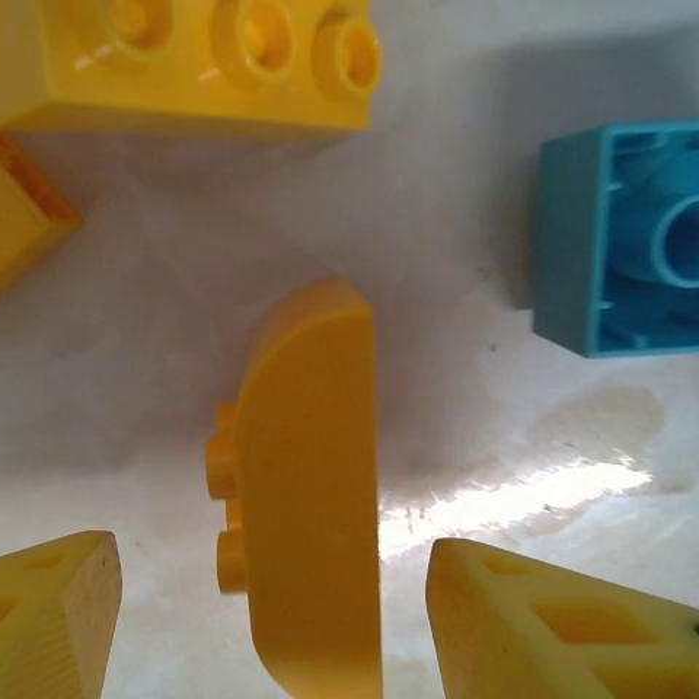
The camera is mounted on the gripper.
Prompt: What left/right and up/down correction puts the blue brick at (644,241) dead ahead of the jaws?
Response: 5.2 centimeters right; 5.1 centimeters up

Prompt: What left/right and up/down correction puts the studded yellow brick at (179,60) dead ahead of the jaws?
Response: 1.0 centimeters left; 7.3 centimeters up

Prompt: How far forward must the end effector still travel before its fingertips come level with the blue brick at (644,241)?
Response: 1.0 centimeters

